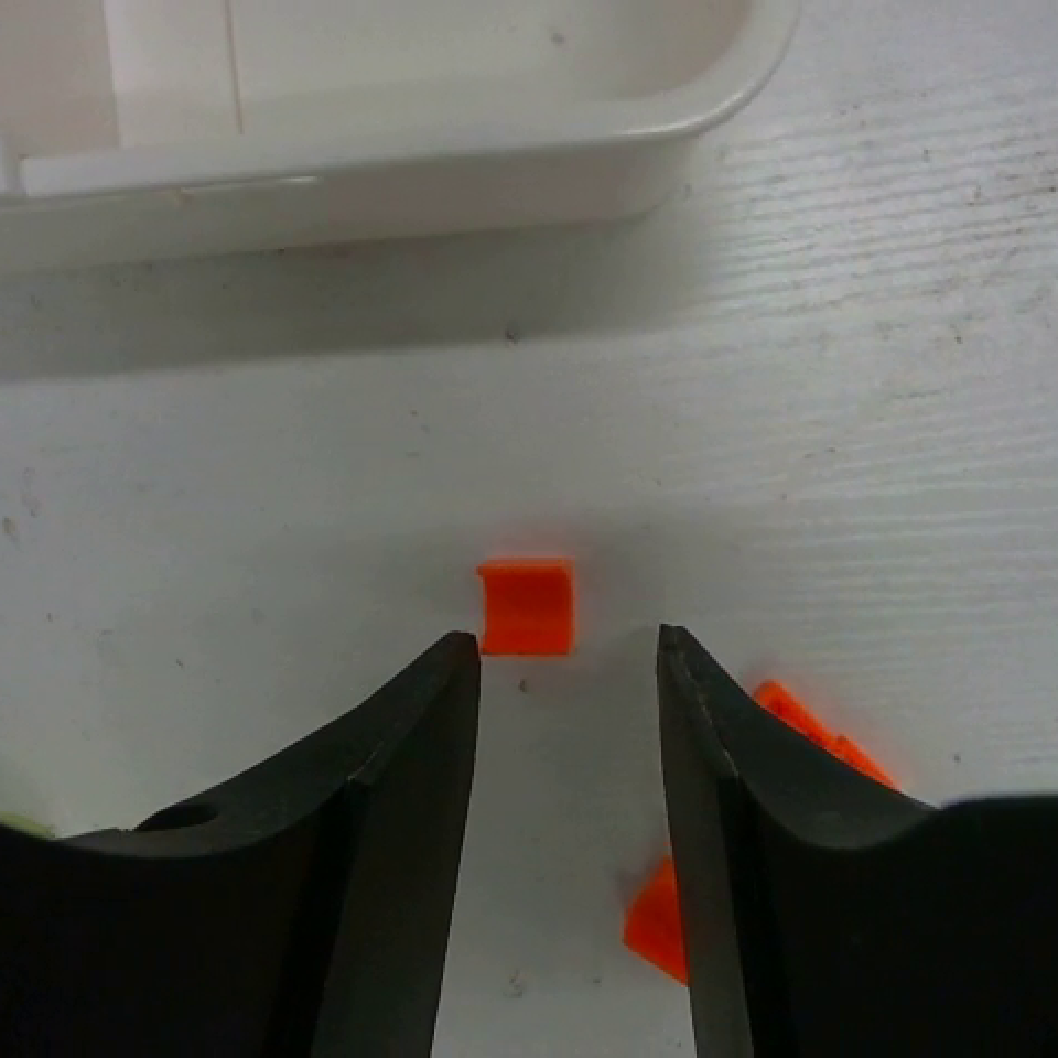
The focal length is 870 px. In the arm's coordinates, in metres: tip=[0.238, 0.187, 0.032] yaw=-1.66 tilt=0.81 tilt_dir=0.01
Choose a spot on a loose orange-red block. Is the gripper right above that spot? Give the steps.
Loose orange-red block: at (527, 607)
Where the gripper would land: (573, 639)
Offset right in the picture ≈ -0.009 m
Offset up in the picture ≈ 0.005 m
Picture right, in the arm's axes = (cos(yaw), sin(yaw)) = (cos(-1.66), sin(-1.66)) = (-0.089, -0.996)
Picture up, in the arm's axes = (-sin(yaw), cos(yaw)) = (0.996, -0.089)
Move = offset right * picture right + offset up * picture up = -0.009 * (-0.089, -0.996) + 0.005 * (0.996, -0.089) = (0.006, 0.009) m
Target = tip + move = (0.238, 0.187) + (0.006, 0.009) = (0.244, 0.196) m
Distance to move = sqrt(0.006^2 + 0.009^2) = 0.011 m
Lined up (within 0.02 m)? 0.011 < 0.02, so yes
